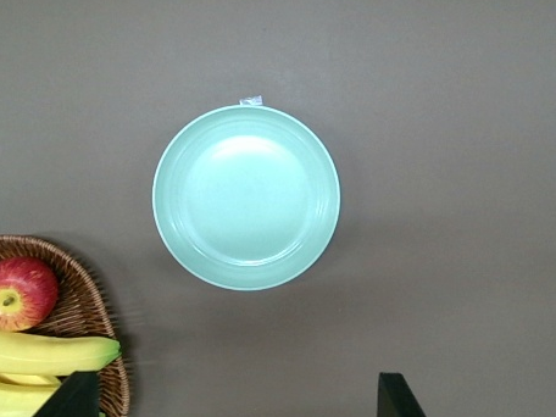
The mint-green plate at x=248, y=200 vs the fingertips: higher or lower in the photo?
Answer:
higher
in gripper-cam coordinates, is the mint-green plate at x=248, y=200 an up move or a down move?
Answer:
up
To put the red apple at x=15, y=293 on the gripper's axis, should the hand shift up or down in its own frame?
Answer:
down
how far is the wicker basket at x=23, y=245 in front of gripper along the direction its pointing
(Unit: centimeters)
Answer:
33.4
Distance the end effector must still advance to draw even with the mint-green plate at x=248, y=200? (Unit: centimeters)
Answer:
35.7
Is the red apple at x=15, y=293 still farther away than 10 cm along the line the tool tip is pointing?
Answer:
yes
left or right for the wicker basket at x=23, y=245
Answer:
left
